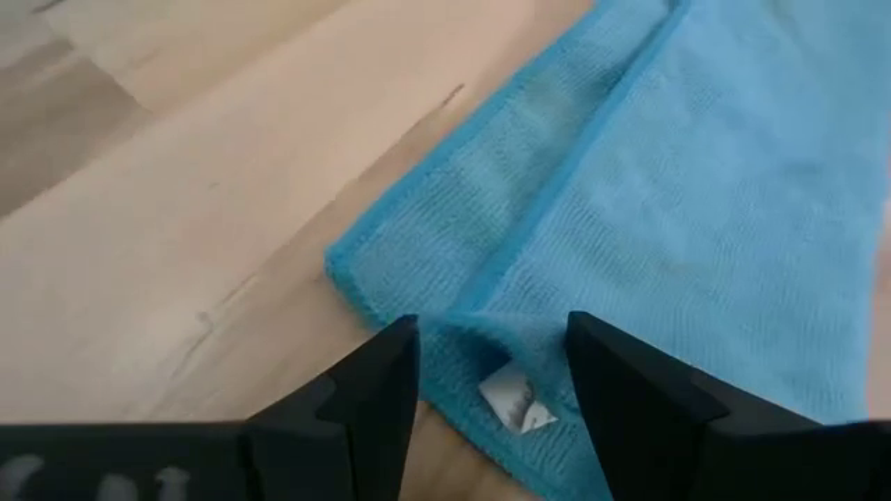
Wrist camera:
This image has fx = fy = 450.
(1) Estimate the physical length of the small white tag from the picture.
Solution: roughly 1.8 cm
(2) How wide is the small white tag, for grasping purposes?
Solution: roughly 1.1 cm
(3) i need the depth for the small white tag
Solution: roughly 11.7 cm
